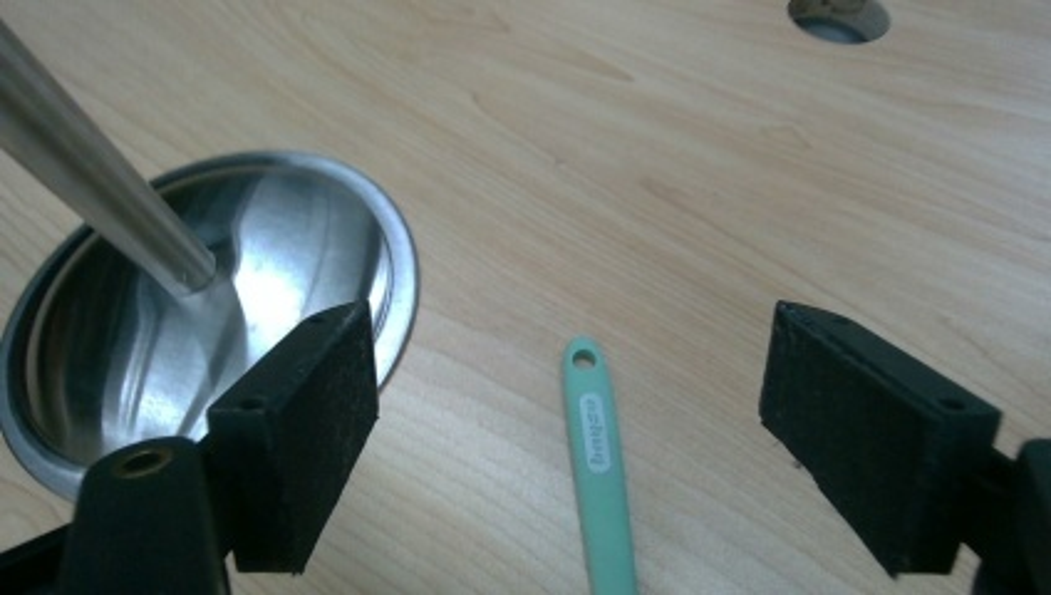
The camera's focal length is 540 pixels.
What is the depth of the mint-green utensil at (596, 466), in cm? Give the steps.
Real size ~ 1.5 cm
Edges: (574, 470), (623, 463)
Size in pixels = sqrt((623 - 574)**2 + (470 - 463)**2) = 49 px
Depth = focal length * real size / size in pixels = 540 * 1.5 / 49 = 16.5 cm
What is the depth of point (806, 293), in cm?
19.3
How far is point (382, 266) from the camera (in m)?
0.201
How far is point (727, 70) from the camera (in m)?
0.255
